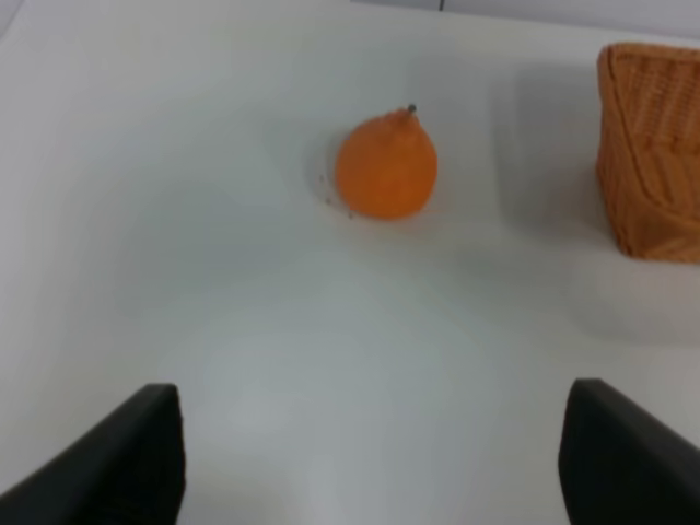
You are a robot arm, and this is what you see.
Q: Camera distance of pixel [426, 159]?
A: The depth is 49.7 cm.
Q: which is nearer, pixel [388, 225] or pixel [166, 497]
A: Should be pixel [166, 497].
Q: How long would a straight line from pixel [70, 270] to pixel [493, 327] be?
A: Straight line: 31.1 cm.
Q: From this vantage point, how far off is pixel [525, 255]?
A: Somewhere near 53.0 cm.
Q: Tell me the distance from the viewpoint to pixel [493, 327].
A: 49.0 cm.
